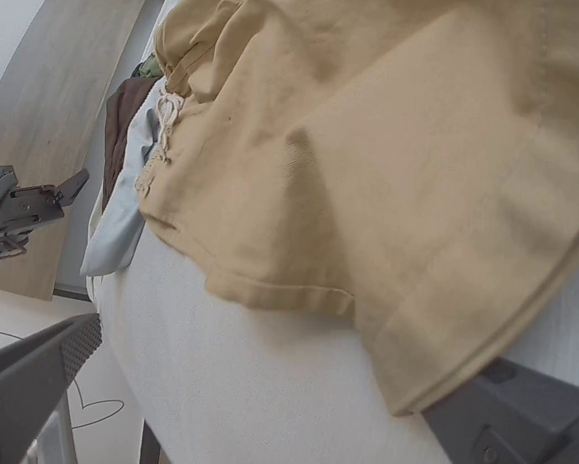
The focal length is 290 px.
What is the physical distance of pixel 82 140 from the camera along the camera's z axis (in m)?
0.773

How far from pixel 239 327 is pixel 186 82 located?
1.048 feet

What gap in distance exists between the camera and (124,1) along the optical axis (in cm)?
81.4

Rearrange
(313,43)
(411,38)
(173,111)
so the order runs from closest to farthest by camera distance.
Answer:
1. (411,38)
2. (313,43)
3. (173,111)

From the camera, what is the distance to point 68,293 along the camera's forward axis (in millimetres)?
782

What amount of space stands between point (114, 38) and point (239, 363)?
3.992ft

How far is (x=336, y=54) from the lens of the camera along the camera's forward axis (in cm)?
13.4

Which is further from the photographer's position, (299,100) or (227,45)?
(227,45)

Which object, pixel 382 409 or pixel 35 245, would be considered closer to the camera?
pixel 382 409

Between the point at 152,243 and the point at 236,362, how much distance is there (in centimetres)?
22.5

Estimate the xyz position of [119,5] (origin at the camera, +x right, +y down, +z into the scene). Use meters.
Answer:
(-0.673, -0.914, 0.805)

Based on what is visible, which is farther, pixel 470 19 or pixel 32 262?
pixel 32 262

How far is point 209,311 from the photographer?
21.1 centimetres

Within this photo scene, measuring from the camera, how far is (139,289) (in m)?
0.346

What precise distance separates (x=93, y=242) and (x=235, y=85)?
13.96 inches

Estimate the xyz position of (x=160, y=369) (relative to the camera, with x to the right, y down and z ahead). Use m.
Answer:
(-0.122, 0.143, 0.262)

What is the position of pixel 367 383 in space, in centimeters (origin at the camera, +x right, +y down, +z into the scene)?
(3.3, 6.1, 11.3)

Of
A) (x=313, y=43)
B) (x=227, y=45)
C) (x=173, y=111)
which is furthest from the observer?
(x=173, y=111)

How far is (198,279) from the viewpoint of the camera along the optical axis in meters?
0.232

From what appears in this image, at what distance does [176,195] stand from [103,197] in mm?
344

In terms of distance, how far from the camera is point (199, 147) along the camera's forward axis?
0.233m

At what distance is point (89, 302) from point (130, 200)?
0.668 m

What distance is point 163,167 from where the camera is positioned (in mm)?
348
